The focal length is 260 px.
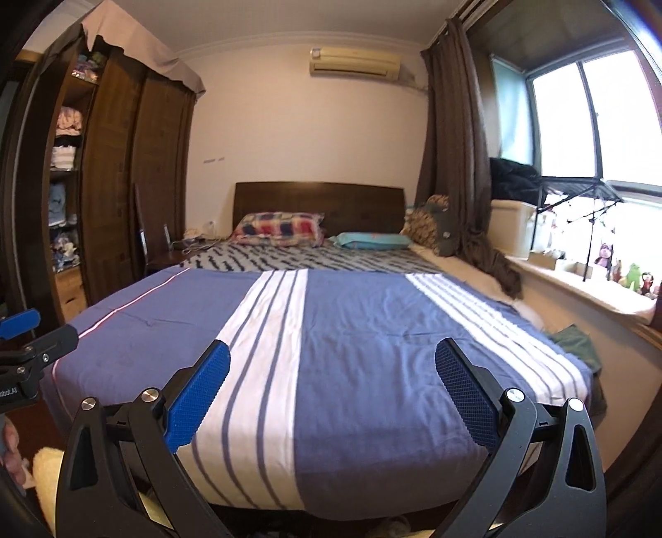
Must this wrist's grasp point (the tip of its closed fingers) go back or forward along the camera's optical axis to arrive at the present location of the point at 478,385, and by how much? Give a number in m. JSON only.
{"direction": "back", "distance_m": 0.056}

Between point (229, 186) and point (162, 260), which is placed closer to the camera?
point (162, 260)

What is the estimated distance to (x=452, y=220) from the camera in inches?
64.04

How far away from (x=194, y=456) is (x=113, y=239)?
1.678m

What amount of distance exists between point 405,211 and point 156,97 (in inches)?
93.53

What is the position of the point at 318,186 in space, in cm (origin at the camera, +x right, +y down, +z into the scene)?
(-10.0, -74.4, 209.7)

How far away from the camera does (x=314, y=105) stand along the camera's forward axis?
6.437ft

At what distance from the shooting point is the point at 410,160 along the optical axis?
2.100m

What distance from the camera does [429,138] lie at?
6.341 feet

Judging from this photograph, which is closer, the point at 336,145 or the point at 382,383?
the point at 382,383

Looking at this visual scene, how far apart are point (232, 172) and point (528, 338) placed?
239.7cm

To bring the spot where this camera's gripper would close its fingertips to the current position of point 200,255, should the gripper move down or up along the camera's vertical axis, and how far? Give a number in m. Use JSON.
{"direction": "up", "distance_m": 0.143}

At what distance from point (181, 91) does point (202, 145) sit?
2.053 ft

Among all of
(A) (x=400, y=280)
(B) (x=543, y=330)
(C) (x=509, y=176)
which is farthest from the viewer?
(C) (x=509, y=176)

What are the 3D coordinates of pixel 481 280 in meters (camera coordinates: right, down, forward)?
(0.766, 0.036, 1.133)

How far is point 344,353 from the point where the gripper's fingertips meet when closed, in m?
0.403

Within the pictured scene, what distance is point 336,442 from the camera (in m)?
0.303

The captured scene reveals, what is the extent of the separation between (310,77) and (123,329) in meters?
2.440

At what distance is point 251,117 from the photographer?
77.63 inches

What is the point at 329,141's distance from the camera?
2.057 metres

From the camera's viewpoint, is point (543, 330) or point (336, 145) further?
point (336, 145)

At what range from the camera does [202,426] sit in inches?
11.68

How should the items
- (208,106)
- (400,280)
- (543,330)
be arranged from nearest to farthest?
(543,330) → (400,280) → (208,106)

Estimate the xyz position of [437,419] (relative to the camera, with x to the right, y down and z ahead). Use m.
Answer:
(0.169, 0.230, 0.330)

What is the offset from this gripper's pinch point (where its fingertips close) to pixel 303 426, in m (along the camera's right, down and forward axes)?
(-0.040, 0.185, 0.190)

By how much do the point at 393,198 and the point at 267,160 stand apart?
116.7 centimetres

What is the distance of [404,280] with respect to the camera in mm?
1084
